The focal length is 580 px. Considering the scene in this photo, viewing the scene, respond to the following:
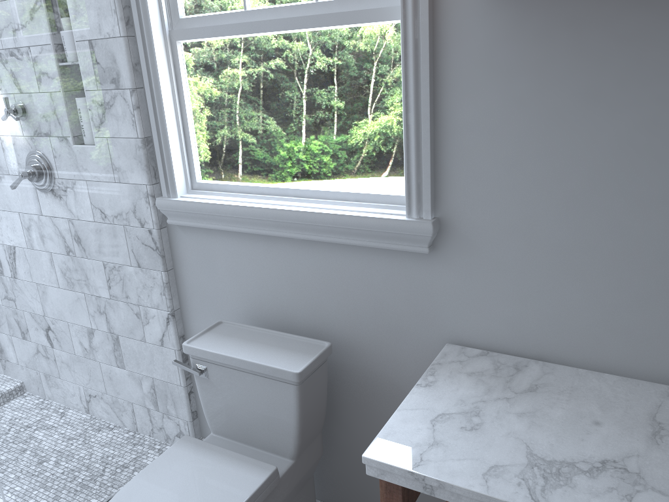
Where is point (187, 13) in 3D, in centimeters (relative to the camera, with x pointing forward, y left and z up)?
(1330, 338, 545)

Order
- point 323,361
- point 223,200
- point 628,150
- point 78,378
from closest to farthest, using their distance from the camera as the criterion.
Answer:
1. point 628,150
2. point 323,361
3. point 223,200
4. point 78,378

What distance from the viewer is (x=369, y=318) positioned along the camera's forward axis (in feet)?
5.84

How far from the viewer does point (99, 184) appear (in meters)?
4.53

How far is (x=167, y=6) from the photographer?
186 centimetres

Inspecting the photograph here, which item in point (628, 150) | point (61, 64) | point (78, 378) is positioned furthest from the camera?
point (61, 64)

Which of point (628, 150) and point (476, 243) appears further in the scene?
point (476, 243)

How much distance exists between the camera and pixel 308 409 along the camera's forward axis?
1.73m

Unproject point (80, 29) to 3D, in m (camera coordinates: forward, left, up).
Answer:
(4.78, 2.10, 1.83)

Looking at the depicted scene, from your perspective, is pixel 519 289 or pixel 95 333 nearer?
pixel 519 289

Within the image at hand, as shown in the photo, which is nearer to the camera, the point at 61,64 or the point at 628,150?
the point at 628,150

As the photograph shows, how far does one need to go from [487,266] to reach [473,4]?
645 millimetres

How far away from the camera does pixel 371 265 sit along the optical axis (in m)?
1.71

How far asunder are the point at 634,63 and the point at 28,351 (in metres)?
4.29

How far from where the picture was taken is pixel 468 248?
1.54m

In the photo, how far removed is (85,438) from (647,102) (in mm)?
4040

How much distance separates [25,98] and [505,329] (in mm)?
4352

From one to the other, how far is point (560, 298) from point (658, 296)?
0.71ft

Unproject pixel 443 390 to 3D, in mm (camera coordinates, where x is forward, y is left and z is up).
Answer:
(1428, -270, -344)

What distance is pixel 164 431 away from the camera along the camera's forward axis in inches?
176

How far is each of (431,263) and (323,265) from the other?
36 centimetres

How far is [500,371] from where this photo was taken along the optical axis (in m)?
1.49

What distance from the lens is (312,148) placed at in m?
13.7
